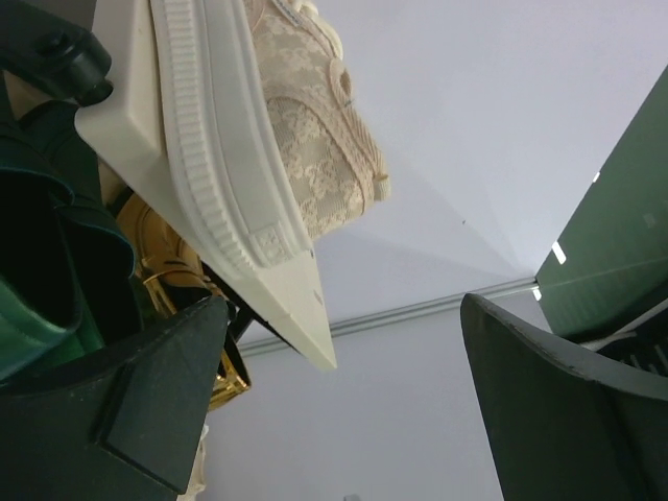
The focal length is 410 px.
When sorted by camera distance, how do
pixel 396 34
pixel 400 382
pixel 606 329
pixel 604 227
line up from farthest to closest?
pixel 606 329, pixel 604 227, pixel 400 382, pixel 396 34

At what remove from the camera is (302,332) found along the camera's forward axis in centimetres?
38.3

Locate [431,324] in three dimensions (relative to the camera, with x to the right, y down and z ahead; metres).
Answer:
(0.244, 0.193, 1.081)

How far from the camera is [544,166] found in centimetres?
65.1

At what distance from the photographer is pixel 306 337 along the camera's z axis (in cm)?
40.0

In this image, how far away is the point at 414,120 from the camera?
0.536 m

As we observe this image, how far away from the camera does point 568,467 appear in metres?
0.077

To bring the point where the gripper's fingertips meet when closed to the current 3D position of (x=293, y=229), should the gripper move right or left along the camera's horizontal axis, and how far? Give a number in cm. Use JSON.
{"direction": "left", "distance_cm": 2.1}

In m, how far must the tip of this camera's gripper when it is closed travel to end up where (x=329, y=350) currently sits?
0.381

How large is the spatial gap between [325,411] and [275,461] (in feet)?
0.549

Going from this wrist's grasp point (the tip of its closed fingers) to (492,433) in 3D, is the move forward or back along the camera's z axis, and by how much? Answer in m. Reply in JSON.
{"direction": "back", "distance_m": 0.031}

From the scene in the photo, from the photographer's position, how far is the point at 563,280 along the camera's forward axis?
1575 millimetres

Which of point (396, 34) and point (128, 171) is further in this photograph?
point (396, 34)

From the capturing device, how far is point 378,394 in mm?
1023

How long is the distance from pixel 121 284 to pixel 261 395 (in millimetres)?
813

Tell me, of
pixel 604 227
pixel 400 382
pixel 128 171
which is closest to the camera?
pixel 128 171

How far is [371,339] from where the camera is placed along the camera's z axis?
1088 mm

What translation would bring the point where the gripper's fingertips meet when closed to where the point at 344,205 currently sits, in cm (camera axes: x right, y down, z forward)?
(0.2, -4.0, 3.7)

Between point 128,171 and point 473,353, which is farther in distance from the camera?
point 128,171

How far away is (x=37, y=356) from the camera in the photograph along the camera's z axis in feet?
0.714

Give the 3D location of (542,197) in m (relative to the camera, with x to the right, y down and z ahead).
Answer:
(0.364, -0.096, 0.728)

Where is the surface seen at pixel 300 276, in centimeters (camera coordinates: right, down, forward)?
(-4.1, 2.6, 43.0)

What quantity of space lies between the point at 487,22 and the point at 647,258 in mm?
1505

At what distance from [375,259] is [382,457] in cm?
48.4

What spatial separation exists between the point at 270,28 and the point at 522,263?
911 mm

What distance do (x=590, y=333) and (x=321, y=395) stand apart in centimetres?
193.9

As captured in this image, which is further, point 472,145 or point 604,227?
point 604,227
